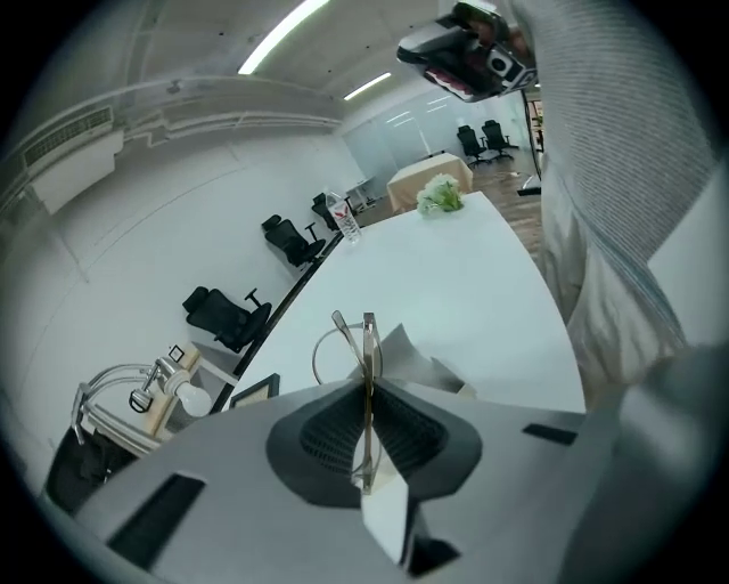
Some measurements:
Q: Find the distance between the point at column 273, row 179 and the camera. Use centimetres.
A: ~253 cm.
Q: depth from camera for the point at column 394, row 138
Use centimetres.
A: ~361 cm.
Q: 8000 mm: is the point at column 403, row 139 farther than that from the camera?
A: No.
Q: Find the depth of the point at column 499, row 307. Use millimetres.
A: ~198 mm.
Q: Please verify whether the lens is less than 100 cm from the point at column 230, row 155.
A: No.
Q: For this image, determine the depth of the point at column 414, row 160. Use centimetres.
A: ~383 cm.
